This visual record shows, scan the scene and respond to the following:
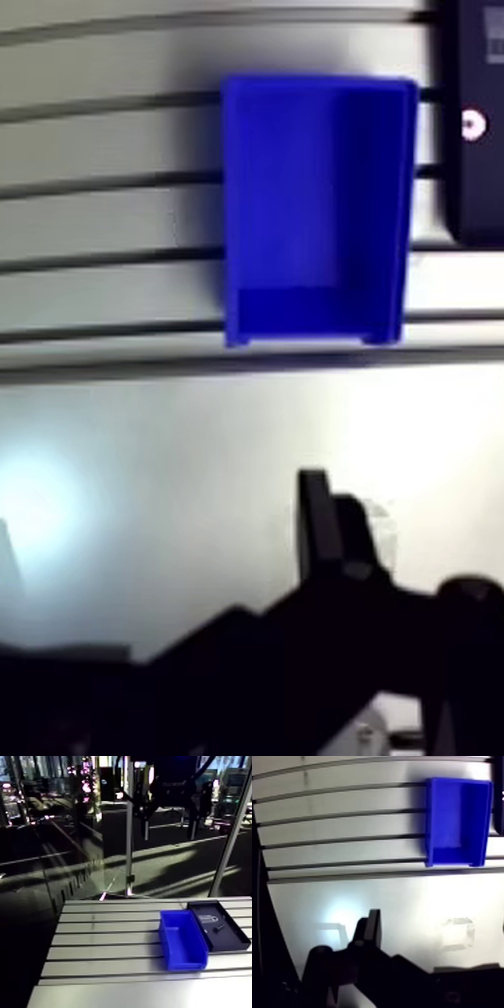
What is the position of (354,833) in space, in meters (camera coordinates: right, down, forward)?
(-0.046, -0.093, 0.487)

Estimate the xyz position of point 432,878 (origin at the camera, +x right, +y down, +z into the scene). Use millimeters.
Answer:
(108, -6, 509)

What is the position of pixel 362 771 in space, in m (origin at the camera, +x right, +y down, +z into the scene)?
(-0.030, -0.200, 0.433)

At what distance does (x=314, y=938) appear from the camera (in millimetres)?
590

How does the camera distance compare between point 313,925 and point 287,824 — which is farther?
point 313,925

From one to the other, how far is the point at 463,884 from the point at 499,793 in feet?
0.66

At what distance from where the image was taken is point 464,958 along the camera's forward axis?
1.985 ft

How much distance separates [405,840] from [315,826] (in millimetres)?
175

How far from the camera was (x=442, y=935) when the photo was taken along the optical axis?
0.57 m

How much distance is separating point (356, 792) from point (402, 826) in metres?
0.11

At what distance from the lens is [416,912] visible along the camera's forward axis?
54.8cm

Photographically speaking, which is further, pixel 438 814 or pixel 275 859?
pixel 275 859

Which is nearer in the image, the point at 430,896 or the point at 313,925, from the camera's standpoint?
the point at 430,896

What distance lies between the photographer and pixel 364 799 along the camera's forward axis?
45.8cm

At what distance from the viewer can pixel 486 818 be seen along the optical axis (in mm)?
394

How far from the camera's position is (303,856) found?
51.1cm

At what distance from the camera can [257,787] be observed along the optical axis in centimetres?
44.9

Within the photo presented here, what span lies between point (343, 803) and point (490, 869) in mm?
327

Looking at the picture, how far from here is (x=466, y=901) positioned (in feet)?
1.74

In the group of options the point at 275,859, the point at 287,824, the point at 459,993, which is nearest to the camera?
the point at 459,993

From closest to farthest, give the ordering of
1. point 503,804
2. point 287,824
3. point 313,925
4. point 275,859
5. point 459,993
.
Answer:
point 459,993
point 503,804
point 287,824
point 275,859
point 313,925

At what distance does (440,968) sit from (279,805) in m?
0.53

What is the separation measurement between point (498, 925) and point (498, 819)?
10.26 inches
